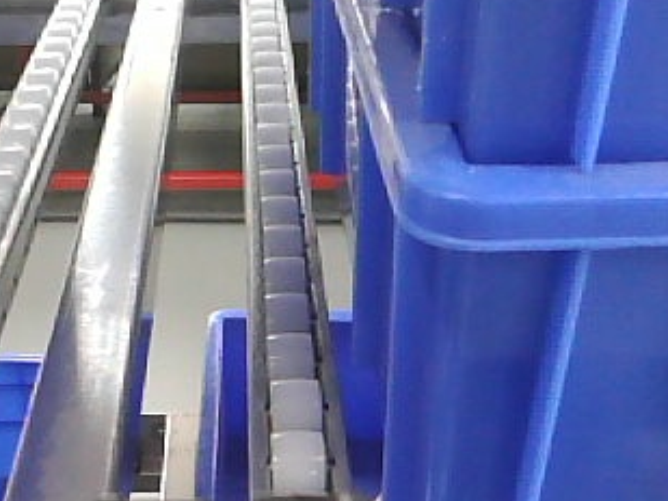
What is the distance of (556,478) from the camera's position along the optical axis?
0.311 metres

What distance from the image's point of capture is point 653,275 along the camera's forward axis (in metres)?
0.279

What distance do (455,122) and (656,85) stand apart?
0.047 metres

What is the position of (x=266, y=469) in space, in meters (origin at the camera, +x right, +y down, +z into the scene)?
(-0.027, 0.088, 0.429)

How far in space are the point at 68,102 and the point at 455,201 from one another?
2.108 ft

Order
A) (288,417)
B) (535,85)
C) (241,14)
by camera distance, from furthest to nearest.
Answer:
(241,14)
(288,417)
(535,85)

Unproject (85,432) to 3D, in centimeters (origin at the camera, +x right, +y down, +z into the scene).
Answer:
(-9.4, 6.9, 39.9)

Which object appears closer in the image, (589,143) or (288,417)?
(589,143)

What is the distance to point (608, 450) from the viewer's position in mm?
308

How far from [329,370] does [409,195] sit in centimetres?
24.9

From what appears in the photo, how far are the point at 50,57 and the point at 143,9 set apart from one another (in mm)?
124

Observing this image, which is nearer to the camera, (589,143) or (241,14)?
(589,143)

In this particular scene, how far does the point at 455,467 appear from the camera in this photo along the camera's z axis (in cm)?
31.4

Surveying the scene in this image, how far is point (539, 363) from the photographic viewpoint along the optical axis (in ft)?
0.955

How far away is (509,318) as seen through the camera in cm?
28.4

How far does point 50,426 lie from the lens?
41.2 centimetres

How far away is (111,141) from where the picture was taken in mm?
711

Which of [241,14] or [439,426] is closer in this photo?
[439,426]

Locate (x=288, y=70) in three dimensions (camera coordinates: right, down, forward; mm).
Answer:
(-40, -157, 939)

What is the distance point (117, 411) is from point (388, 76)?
18.1 centimetres

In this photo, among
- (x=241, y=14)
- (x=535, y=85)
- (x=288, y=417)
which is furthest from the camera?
(x=241, y=14)

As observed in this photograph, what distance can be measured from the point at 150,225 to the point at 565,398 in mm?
334

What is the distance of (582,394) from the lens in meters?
0.295
